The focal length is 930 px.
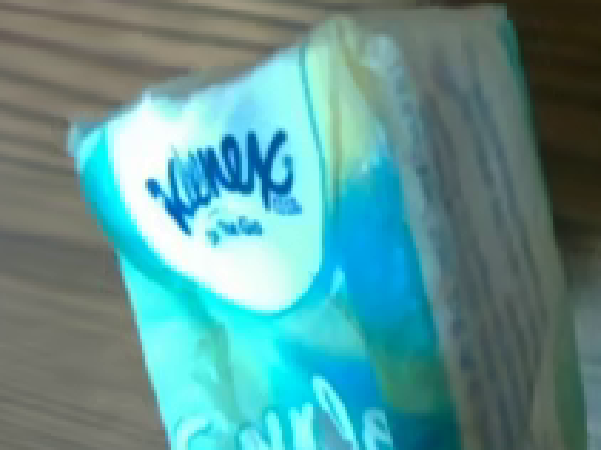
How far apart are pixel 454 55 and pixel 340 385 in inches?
1.36

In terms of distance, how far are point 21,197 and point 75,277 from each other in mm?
17

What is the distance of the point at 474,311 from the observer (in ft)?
0.282

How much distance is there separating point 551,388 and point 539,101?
4.9cm

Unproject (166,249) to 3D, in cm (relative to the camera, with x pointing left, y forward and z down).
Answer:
(1.3, 9.6, 0.2)

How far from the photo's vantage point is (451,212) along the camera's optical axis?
0.085 metres

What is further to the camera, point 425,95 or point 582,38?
point 582,38

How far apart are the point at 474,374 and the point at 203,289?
28mm

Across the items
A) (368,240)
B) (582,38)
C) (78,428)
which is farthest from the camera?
(78,428)

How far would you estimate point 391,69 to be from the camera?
0.082 meters

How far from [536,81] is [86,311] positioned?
97mm

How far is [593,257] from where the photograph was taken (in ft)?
0.447

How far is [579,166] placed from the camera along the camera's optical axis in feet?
0.435

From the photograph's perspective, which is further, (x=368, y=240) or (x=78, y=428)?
(x=78, y=428)

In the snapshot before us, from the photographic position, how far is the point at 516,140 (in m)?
0.104

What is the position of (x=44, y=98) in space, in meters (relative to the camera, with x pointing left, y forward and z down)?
(0.043, 0.171, -0.022)

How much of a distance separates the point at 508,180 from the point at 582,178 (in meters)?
0.039

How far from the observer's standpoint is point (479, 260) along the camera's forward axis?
89 millimetres

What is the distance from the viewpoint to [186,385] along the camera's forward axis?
10.1 cm

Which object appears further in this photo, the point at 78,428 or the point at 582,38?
the point at 78,428

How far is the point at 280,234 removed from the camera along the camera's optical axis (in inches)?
3.46

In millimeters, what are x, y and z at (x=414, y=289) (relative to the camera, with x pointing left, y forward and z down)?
(-10, 82, 6)

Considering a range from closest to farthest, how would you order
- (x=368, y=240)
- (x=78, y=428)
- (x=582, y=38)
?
(x=368, y=240)
(x=582, y=38)
(x=78, y=428)
